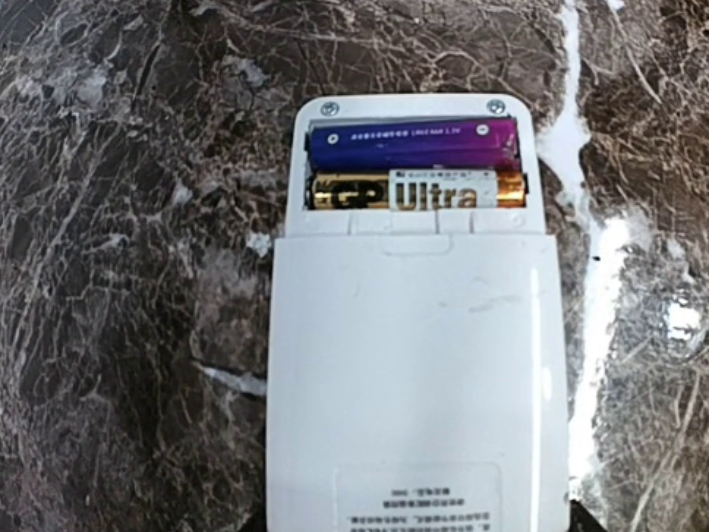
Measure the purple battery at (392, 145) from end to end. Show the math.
Real span ≈ 4.3 cm
Endpoints: (309, 146), (517, 144)
Span in the image = √((517 − 309)² + (146 − 144)²) = 208 px
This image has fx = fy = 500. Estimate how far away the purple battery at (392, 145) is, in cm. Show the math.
Depth = focal length × real span / span in the image = 500 × 4.3 / 208 = 10.3 cm
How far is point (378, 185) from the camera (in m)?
0.099
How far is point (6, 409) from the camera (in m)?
0.100
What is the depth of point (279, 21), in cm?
12.6
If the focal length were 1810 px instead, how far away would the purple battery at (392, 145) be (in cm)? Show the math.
Depth = focal length × real span / span in the image = 1810 × 4.3 / 208 = 37.4 cm
